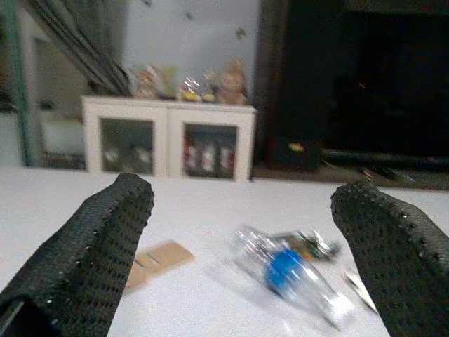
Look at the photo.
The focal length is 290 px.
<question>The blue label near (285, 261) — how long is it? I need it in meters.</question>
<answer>0.048 meters</answer>
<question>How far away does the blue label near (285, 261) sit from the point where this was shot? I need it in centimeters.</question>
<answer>31.7 centimeters</answer>
